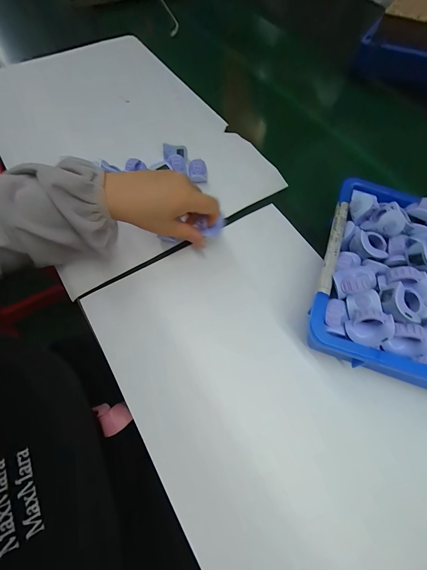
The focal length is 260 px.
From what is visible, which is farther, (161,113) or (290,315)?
(161,113)

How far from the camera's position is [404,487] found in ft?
1.069

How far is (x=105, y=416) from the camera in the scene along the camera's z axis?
35.0cm

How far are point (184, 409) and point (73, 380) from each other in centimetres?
17.8

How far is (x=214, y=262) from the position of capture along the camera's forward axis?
38.0 cm

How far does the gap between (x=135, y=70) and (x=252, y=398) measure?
859mm

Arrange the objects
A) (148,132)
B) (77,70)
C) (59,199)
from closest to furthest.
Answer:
1. (59,199)
2. (77,70)
3. (148,132)

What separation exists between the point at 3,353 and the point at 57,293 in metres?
0.113

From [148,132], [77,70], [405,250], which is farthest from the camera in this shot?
[148,132]

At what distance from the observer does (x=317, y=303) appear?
280 mm

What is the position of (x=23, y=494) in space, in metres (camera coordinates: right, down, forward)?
(-0.125, 0.138, 0.175)

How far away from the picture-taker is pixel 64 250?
12.44 inches

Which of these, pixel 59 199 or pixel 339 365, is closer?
pixel 59 199

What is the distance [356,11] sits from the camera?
34.94 inches

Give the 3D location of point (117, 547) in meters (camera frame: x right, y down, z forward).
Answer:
(-0.131, 0.357, 0.361)

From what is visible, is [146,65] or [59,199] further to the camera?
[146,65]

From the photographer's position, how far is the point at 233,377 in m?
0.440

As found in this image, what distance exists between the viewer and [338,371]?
1.284 ft

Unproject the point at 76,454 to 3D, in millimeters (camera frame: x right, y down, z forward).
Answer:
(-207, 256, 401)

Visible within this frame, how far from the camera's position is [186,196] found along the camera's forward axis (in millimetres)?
291

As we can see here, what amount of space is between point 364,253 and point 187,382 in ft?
1.055

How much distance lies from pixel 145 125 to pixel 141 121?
24mm

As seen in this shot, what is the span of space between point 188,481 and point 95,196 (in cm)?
41.6
